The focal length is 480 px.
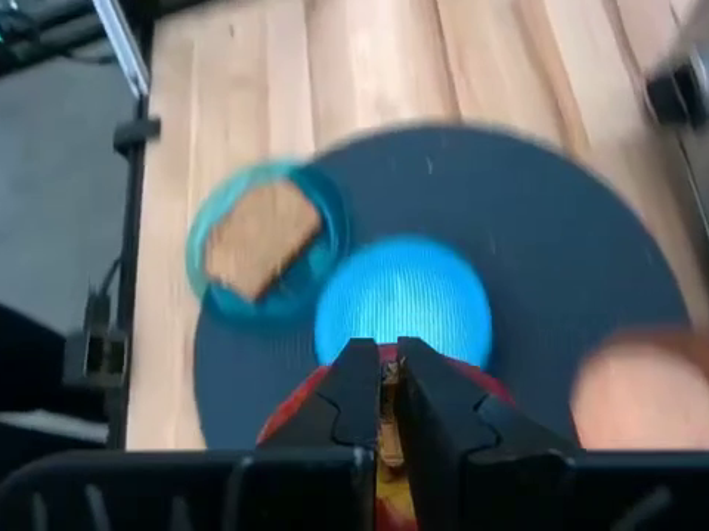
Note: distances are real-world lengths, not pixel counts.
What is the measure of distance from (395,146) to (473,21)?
14.9 centimetres

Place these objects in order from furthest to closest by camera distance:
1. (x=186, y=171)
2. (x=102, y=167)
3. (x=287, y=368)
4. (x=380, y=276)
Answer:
(x=102, y=167), (x=186, y=171), (x=287, y=368), (x=380, y=276)

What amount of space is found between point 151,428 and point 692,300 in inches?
17.15

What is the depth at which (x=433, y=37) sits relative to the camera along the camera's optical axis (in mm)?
465

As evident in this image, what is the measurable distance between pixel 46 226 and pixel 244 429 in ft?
5.57

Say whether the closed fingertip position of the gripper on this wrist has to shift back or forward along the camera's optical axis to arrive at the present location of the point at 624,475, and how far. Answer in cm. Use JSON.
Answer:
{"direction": "back", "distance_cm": 7.4}

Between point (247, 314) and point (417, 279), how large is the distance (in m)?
0.17

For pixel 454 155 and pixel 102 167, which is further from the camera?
pixel 102 167

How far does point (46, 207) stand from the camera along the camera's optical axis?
1738 mm

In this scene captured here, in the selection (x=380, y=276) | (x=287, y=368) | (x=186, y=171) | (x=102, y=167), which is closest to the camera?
(x=380, y=276)

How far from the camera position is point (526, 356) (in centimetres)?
34.7

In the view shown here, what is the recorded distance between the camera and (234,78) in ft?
1.72

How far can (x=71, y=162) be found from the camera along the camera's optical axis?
5.839ft

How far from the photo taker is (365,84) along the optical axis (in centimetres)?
46.9

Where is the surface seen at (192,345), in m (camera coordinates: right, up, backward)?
(-0.146, -0.073, -0.427)

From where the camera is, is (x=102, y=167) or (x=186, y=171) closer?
(x=186, y=171)

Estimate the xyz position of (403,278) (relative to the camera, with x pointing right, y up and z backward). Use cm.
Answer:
(3.4, -0.9, -33.2)

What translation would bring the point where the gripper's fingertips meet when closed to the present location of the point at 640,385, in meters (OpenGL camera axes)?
(0.143, -0.044, -0.144)

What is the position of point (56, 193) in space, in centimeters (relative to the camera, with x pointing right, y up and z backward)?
(-110.9, 26.7, -174.7)

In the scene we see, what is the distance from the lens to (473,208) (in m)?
0.40

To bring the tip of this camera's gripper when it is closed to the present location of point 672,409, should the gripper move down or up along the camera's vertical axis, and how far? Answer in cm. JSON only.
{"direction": "down", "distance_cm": 5.6}

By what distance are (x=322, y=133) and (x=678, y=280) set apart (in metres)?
0.32

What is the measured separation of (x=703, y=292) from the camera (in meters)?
0.33

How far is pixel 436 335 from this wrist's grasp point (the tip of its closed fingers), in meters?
0.21

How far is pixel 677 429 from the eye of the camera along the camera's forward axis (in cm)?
24.5

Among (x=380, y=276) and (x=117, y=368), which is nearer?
(x=380, y=276)

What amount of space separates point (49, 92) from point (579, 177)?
2263 mm
